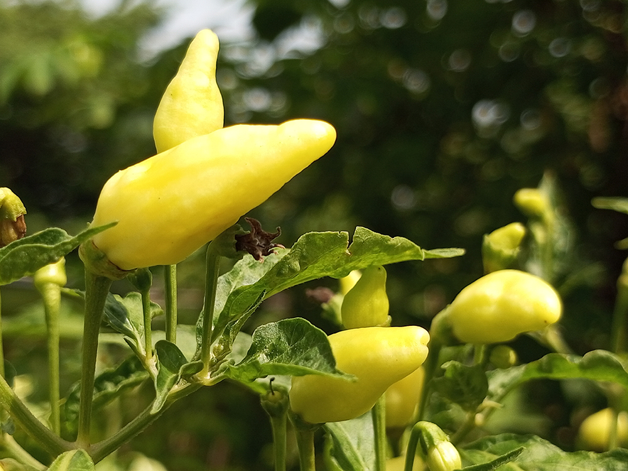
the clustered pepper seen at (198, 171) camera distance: 6.0 inches
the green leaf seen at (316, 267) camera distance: 6.4 inches
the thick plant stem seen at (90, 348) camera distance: 6.6 inches
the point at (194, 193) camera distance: 6.0 inches
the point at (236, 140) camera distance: 6.0 inches
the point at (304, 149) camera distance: 6.1 inches
